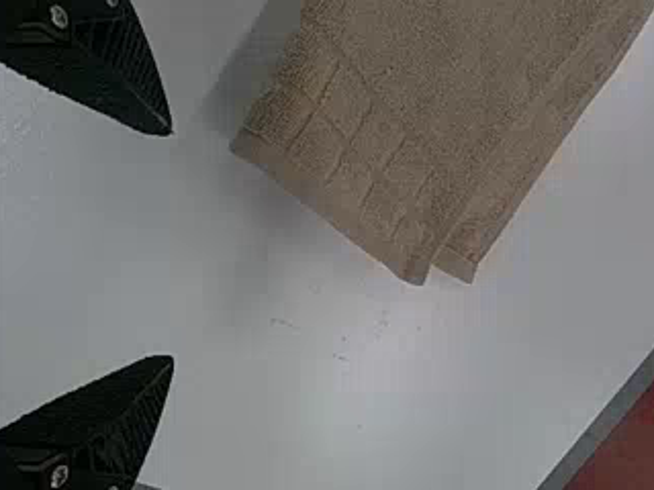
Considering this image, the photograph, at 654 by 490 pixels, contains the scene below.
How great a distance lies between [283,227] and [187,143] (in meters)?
0.068

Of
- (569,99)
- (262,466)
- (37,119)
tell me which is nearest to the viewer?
(37,119)

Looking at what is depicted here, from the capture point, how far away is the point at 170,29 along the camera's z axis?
0.209 meters

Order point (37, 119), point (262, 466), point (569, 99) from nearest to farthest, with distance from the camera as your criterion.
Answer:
point (37, 119) → point (569, 99) → point (262, 466)

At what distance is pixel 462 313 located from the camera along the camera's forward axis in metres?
0.312

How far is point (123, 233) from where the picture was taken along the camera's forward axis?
0.767ft

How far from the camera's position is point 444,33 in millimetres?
240

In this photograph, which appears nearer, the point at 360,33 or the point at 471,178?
the point at 360,33

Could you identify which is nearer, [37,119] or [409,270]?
[37,119]

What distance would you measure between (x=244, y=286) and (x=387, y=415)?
15.0 centimetres

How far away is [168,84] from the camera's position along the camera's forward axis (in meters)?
0.217

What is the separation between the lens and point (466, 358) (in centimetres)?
32.7

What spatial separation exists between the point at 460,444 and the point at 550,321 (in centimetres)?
12.3

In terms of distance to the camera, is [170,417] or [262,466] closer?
[170,417]

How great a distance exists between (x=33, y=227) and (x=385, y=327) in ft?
0.681

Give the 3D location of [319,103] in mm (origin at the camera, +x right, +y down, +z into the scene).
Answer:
(-3, -74, 232)

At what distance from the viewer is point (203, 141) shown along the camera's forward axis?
229 millimetres

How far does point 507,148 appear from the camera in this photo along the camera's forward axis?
27.3cm

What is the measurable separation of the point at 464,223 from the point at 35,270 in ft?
0.795

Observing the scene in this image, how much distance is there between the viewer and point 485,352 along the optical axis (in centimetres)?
33.0

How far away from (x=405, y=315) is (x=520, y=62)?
173mm

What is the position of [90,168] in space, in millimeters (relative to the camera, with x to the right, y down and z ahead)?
(-114, -37, 220)

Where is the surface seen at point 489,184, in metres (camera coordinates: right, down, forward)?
(0.104, -0.038, 0.277)
